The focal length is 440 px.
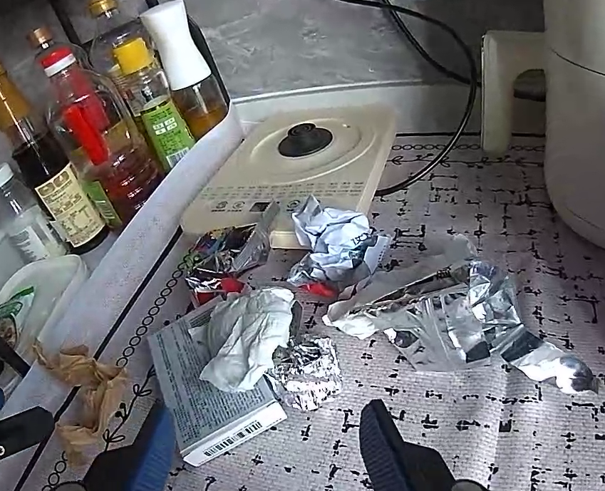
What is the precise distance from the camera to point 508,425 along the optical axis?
0.663 feet

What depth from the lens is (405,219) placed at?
0.352m

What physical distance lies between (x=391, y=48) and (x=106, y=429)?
0.448m

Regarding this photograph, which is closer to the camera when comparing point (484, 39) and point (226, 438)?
point (226, 438)

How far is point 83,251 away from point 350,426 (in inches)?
14.55

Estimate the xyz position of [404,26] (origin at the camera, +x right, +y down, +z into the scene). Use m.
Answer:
(0.107, -0.227, 0.401)

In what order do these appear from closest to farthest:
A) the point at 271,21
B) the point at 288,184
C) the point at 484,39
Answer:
1. the point at 484,39
2. the point at 288,184
3. the point at 271,21

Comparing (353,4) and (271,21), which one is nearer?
(353,4)

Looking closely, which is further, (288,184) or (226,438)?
(288,184)

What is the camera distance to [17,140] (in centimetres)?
37.4

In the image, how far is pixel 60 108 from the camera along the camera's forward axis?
366 millimetres

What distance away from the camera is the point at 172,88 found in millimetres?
460

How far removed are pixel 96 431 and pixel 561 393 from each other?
11.43 inches

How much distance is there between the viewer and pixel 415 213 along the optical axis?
35.5cm

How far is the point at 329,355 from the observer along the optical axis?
23.2 centimetres

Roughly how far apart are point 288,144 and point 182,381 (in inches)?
10.78

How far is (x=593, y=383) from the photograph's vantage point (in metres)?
0.193

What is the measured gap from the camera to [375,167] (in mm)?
376

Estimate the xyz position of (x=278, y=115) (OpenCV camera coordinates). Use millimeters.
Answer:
(-27, -160, 518)

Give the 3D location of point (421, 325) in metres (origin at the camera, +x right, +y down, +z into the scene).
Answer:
(0.062, 0.040, 0.217)

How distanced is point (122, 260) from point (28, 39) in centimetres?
32.0

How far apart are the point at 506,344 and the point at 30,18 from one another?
64.2cm

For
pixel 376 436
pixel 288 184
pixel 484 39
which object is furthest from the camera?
pixel 288 184
